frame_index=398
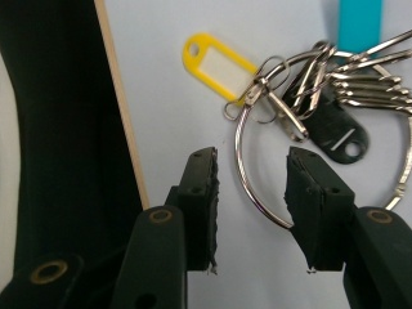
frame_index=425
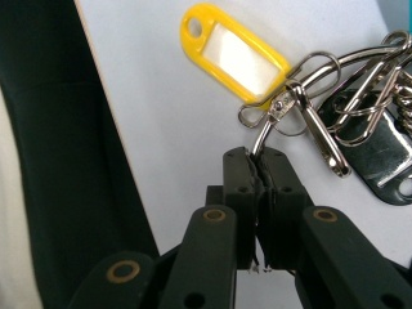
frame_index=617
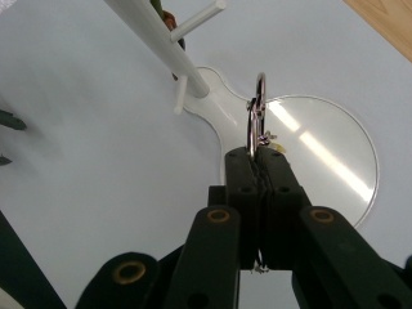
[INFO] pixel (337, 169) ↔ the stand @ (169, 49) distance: 20.9 centimetres
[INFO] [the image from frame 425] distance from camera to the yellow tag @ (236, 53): 10.4 centimetres
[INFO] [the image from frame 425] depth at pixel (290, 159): 10.6 centimetres
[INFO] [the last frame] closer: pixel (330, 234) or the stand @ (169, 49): pixel (330, 234)
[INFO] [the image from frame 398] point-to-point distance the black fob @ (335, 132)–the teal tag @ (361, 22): 5.4 centimetres
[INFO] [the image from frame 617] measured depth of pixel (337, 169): 29.1 centimetres
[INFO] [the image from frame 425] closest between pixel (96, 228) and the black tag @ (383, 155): the black tag @ (383, 155)
